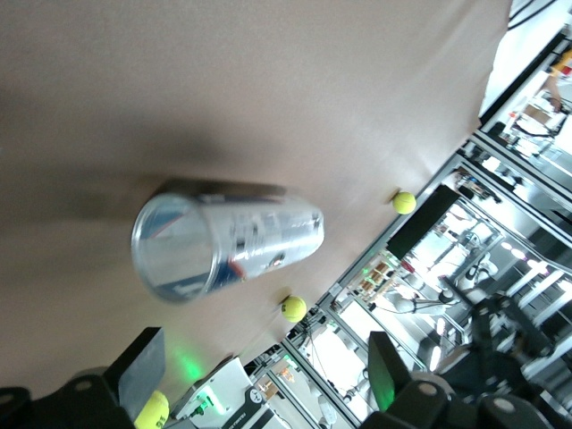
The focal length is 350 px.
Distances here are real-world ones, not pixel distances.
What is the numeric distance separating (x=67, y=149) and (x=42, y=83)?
3.7 cm

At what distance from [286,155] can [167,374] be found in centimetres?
45.3

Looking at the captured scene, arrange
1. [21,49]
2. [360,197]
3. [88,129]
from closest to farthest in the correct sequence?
[21,49] → [88,129] → [360,197]

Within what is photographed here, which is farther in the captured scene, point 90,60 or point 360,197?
point 360,197

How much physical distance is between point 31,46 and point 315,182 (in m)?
0.358

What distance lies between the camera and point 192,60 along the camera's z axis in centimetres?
18.6

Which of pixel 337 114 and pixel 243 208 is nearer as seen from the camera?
pixel 243 208

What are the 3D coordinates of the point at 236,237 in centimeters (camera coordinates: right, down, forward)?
(-3.8, 1.4, 25.1)

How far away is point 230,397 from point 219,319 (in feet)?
1.291

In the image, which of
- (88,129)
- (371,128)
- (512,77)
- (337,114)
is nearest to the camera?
(88,129)

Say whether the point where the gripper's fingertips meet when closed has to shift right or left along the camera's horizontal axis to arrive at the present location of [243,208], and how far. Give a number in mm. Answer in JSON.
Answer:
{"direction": "left", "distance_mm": 25}

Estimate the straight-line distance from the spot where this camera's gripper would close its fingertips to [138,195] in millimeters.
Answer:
135

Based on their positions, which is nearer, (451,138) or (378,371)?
(378,371)

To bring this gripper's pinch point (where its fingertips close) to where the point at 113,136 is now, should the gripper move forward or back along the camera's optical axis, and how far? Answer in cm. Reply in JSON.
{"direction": "forward", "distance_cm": 1.9}

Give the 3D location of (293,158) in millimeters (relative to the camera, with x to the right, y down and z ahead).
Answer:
(5, -62, 361)

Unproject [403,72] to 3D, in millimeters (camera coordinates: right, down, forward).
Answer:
(139, -176, 417)

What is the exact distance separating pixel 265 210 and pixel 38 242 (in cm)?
16.0

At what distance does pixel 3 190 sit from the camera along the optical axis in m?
0.161

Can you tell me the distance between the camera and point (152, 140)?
20.6 centimetres

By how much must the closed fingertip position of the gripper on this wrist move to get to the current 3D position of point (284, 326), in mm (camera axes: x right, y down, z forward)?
(-5, 340, 1122)

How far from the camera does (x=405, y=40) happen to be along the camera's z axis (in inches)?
14.05

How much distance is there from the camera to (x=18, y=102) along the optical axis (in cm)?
14.0

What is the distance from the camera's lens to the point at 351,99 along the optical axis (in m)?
0.364

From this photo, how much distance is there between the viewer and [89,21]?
13.8cm

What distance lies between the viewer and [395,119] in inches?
20.44

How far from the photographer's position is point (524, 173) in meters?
1.264

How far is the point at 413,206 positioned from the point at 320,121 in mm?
776
